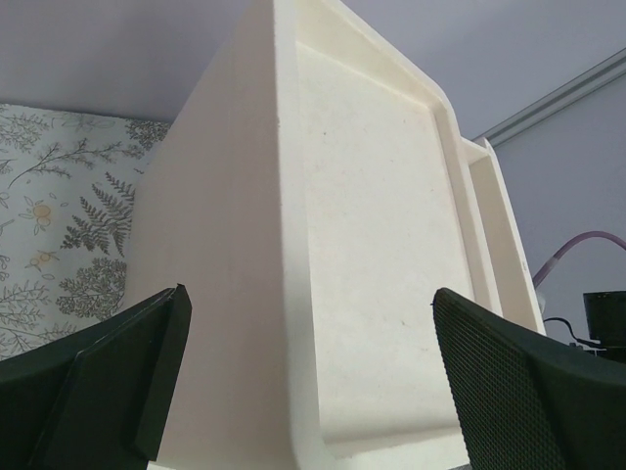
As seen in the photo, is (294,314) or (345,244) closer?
(294,314)

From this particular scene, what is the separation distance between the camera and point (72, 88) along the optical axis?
396mm

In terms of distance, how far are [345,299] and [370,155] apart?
104 millimetres

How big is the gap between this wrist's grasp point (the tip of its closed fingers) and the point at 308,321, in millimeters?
17

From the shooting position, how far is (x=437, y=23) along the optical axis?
1.496ft

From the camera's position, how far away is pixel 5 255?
347 millimetres

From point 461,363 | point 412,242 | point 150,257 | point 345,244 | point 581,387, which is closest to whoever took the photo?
point 581,387

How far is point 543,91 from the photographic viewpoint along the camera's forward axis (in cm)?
69.4

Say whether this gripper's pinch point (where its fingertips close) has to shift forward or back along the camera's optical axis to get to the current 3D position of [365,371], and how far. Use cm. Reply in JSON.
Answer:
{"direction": "forward", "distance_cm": 6.4}

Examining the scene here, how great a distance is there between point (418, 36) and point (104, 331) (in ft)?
1.551

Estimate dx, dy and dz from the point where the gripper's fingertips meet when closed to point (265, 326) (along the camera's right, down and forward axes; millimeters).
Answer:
(-17, 16, 18)

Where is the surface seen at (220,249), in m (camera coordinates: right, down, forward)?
(-0.047, 0.007, 0.217)

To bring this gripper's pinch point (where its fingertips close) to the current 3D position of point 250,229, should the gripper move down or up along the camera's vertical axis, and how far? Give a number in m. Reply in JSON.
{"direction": "up", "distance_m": 0.023}

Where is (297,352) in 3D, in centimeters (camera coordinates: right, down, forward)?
(-0.5, 4.3, 15.3)

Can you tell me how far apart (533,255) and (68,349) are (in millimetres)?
825

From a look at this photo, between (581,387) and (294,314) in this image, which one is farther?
(294,314)

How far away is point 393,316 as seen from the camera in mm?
239

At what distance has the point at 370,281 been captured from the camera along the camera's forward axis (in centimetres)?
23.8

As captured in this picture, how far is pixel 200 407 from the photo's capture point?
20.6cm

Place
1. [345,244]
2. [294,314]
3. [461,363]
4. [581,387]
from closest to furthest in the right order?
[581,387], [461,363], [294,314], [345,244]

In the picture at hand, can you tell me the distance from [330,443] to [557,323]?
71.3cm

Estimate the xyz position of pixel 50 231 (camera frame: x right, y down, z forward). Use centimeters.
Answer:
(-23.4, -0.3, 37.3)

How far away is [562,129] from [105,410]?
816mm

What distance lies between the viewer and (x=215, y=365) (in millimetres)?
198

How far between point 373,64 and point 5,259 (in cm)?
33.3

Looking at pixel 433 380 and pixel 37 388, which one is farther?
pixel 433 380

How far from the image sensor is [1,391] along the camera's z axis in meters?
0.061
